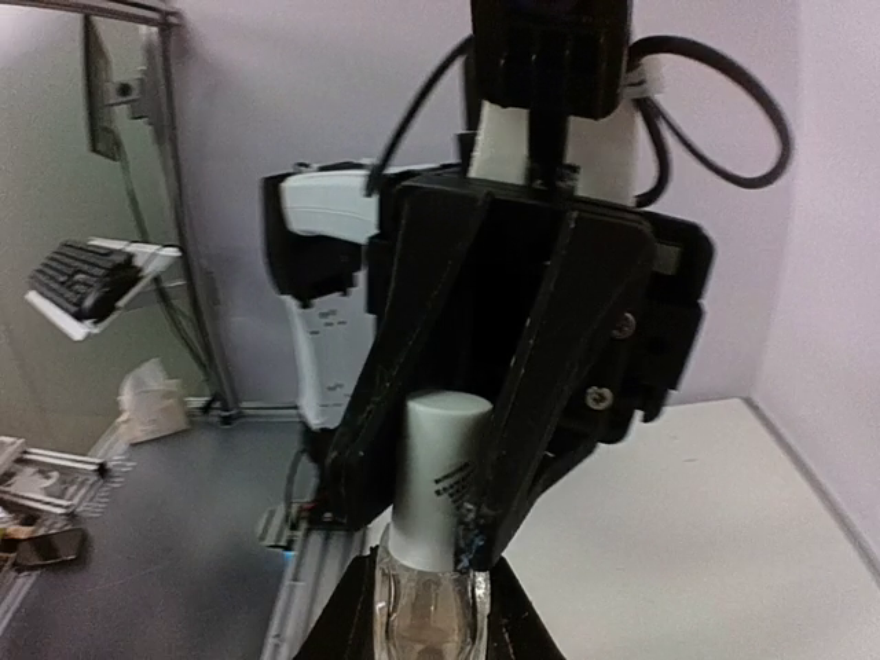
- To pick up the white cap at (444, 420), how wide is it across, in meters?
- 0.012 m
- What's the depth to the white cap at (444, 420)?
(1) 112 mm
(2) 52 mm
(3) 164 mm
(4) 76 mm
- 4
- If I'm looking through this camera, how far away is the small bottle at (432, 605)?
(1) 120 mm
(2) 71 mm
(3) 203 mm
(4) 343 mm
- 2
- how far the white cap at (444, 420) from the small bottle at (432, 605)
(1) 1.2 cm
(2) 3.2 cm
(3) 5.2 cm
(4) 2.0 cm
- 2
